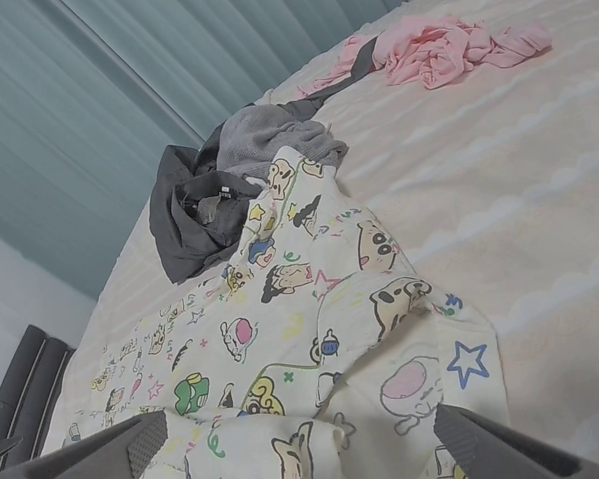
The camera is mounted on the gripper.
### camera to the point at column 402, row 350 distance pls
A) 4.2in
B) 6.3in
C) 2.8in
B

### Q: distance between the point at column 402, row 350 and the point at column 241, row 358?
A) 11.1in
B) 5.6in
B

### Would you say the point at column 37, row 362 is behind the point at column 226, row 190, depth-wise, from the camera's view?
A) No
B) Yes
B

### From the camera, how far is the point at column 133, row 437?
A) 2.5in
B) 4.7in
A

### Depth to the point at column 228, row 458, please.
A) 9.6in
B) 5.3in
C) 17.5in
B

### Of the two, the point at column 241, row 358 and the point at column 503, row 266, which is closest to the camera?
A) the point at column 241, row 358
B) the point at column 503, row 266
B

